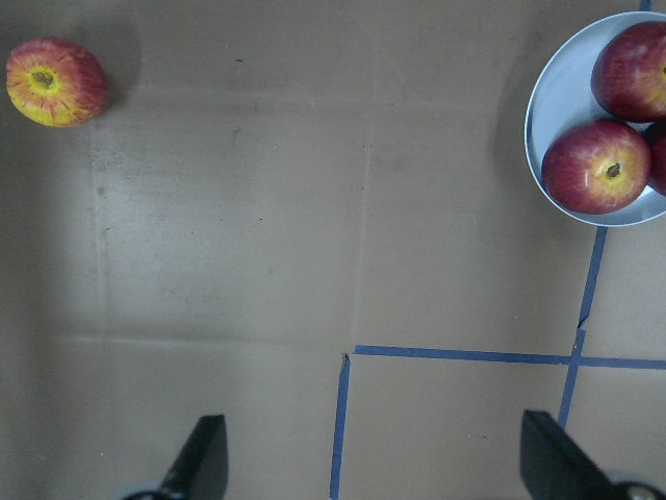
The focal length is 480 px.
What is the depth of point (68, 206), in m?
0.45
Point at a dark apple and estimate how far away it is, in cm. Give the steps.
Position in the image: (595, 167)
Endpoints: (583, 125), (610, 212)
Span in the image = sqrt((610 - 583)**2 + (212 - 125)**2) = 91 px
True span ~ 7.4 cm
Distance = focal length * true span / span in the image = 480 * 7.4 / 91 = 39.0 cm
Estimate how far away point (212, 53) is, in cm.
42.0
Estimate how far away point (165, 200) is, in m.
0.45
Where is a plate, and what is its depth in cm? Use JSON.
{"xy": [563, 103], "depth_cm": 42.8}
